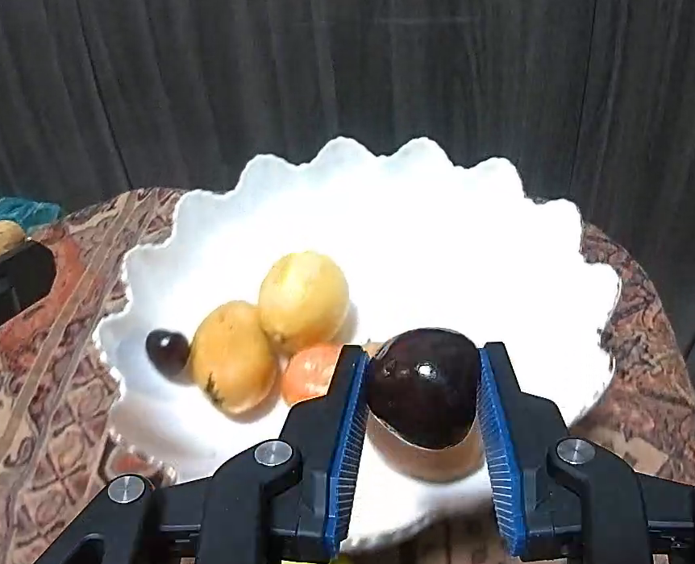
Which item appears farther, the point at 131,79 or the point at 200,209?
the point at 131,79

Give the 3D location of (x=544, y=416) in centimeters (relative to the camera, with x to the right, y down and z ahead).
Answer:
(3.6, 2.6, 8.6)

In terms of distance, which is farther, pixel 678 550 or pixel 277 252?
pixel 277 252

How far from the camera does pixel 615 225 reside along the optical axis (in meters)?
0.653

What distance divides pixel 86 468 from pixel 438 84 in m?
0.637

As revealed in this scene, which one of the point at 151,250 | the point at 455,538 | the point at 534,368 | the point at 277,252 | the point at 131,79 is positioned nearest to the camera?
the point at 455,538

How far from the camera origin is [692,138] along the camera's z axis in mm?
400

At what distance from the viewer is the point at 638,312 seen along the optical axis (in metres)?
0.294

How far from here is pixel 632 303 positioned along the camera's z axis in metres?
0.301

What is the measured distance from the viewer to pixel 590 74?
611mm

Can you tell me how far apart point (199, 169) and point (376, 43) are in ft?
1.247

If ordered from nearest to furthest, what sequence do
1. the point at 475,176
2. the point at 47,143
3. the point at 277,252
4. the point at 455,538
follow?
the point at 455,538 → the point at 475,176 → the point at 277,252 → the point at 47,143

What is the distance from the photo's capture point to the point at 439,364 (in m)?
0.107

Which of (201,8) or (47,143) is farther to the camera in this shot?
(47,143)

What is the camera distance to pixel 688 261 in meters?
0.436

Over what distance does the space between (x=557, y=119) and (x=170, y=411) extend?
663 millimetres

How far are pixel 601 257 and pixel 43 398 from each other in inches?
16.55

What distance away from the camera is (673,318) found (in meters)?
0.474

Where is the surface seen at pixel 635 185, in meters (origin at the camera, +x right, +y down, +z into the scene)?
(0.379, -0.122, 0.570)

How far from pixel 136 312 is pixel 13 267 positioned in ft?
0.522

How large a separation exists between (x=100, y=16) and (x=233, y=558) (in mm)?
838

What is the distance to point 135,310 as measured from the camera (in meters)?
0.281

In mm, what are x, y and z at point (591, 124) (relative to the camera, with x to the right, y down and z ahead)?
(368, -237, 665)
